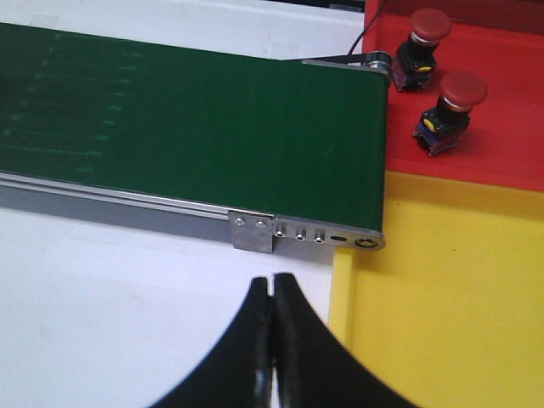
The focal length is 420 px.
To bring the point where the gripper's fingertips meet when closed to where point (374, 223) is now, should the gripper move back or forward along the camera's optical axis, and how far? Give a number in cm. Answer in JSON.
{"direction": "forward", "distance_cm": 18.1}

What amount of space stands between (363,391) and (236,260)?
0.978 feet

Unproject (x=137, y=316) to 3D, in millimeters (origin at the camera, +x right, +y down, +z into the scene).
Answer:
(-104, 97, 333)

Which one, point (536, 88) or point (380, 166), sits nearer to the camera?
point (380, 166)

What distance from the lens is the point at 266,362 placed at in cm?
7.7

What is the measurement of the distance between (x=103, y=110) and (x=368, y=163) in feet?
0.708

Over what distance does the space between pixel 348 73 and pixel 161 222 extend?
20.9cm

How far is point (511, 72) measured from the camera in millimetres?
464

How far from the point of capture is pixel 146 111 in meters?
0.341

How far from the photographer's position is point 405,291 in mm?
343

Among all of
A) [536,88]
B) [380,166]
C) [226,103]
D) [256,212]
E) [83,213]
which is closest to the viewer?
[256,212]

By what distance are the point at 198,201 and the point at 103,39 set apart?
0.187 meters

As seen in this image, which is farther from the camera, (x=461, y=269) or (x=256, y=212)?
(x=461, y=269)

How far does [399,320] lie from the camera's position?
33.3 cm

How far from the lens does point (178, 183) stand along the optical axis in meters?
0.310

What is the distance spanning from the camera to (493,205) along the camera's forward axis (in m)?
0.370

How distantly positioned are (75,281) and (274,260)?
0.541 feet

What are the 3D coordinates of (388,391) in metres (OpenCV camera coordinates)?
(0.018, 0.030, 0.063)

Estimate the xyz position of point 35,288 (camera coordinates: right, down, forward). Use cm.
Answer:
(-19.0, 7.6, 34.2)

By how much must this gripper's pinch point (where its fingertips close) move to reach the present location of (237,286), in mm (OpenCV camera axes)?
(-29, 44, 230)

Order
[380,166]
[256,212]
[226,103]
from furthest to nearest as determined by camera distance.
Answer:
[226,103]
[380,166]
[256,212]

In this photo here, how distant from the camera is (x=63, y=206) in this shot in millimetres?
377

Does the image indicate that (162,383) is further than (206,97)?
No

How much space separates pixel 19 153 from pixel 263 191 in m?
0.187

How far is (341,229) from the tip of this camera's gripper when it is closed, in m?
0.185

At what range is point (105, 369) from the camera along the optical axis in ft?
1.033

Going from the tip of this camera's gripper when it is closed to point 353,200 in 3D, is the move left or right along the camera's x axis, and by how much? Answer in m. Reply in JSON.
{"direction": "right", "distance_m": 0.058}
